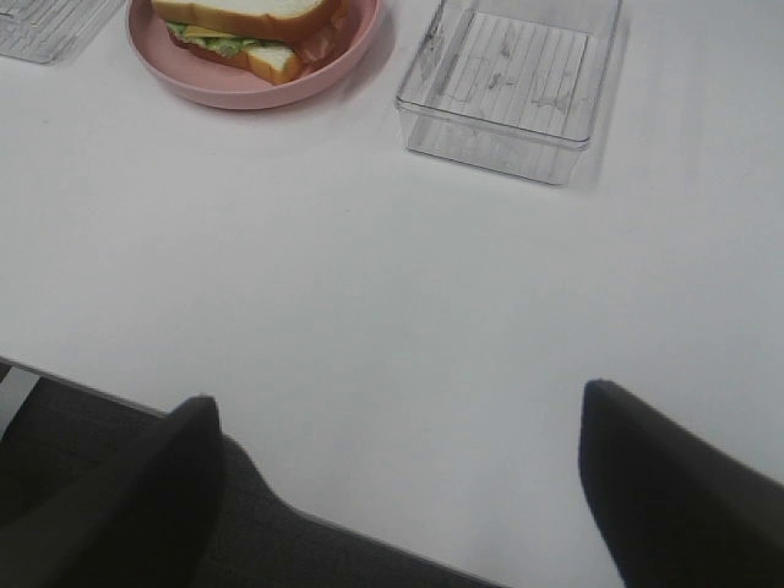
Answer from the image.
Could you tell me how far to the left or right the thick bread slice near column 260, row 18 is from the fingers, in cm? 8.9 centimetres left, roughly.
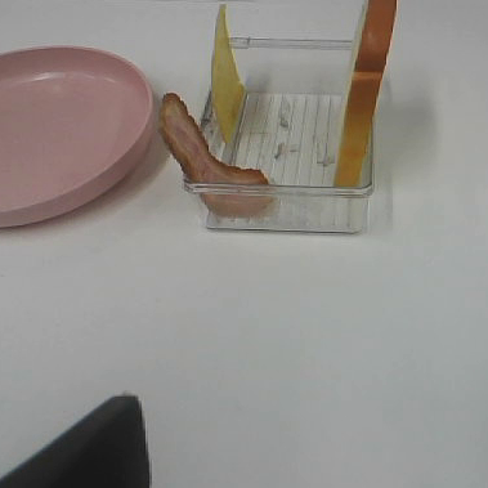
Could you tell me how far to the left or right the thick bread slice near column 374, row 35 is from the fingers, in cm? 2.9 centimetres right, roughly.
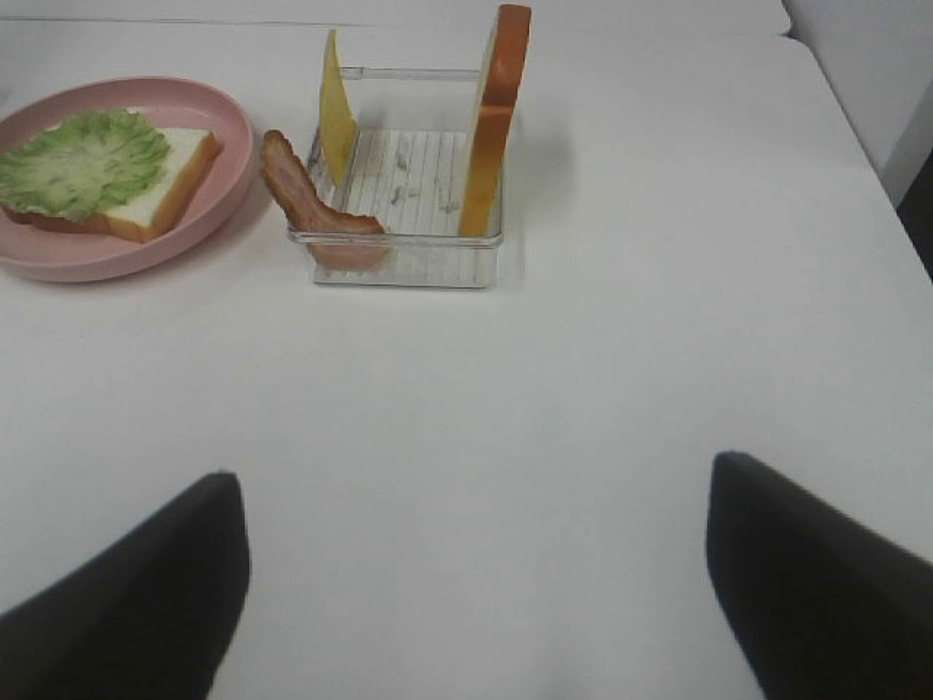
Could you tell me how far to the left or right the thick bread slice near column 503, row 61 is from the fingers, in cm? 2.9 centimetres right, roughly.
